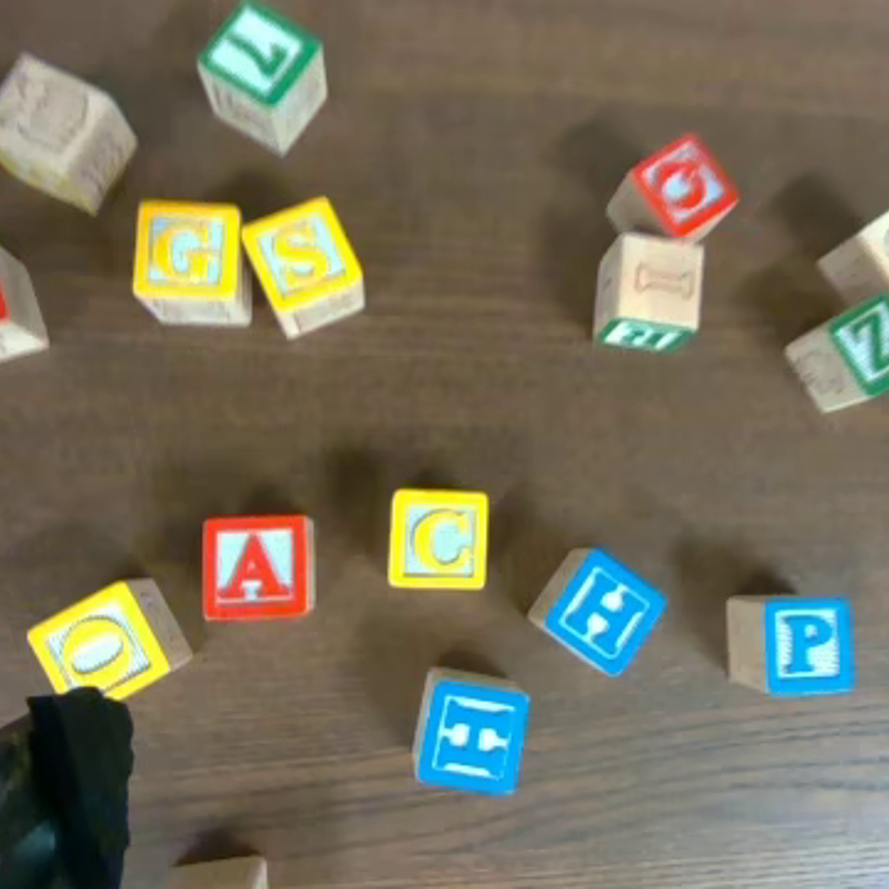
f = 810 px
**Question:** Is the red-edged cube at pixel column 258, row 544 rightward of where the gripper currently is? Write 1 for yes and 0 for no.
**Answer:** 0

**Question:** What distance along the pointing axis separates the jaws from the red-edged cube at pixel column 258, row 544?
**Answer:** 13.3 centimeters

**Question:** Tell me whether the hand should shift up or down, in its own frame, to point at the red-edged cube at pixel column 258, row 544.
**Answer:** down

